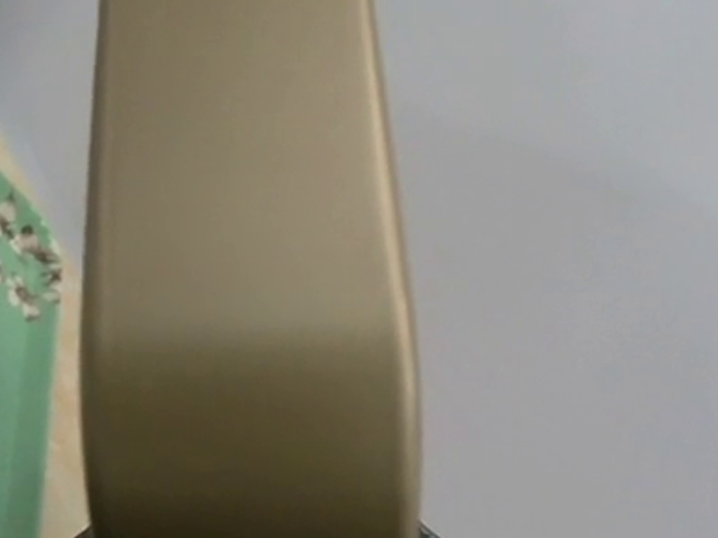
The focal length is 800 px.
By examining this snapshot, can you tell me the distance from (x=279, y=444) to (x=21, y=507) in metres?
0.395

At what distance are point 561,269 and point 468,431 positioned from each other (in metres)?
0.150

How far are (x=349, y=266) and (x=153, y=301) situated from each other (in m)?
0.017

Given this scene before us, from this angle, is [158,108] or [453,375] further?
[453,375]

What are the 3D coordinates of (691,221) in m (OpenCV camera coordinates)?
(0.249, -0.034, 0.631)

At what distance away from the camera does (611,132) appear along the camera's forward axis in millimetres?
632

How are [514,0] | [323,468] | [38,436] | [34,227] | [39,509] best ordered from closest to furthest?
[323,468] → [39,509] → [38,436] → [34,227] → [514,0]

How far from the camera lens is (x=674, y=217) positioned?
632 mm

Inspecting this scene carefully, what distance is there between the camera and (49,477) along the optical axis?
1.503 ft

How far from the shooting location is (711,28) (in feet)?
2.017

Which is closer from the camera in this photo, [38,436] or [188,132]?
[188,132]

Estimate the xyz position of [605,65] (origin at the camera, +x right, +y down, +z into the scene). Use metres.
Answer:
(0.182, -0.150, 0.627)

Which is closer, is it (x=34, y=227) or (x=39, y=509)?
(x=39, y=509)

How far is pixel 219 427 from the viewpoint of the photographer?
65 mm

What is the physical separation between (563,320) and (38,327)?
15.61 inches

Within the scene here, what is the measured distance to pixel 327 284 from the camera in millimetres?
69

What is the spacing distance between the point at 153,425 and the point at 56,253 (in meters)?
0.563

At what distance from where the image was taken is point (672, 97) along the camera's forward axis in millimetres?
623

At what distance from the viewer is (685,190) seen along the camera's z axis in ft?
2.064

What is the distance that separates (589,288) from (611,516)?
7.52 inches

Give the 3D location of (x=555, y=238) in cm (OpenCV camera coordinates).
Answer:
(15.1, -2.2, 64.3)

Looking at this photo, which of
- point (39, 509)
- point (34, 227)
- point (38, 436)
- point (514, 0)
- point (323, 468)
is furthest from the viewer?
point (514, 0)

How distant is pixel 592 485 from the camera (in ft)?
2.173
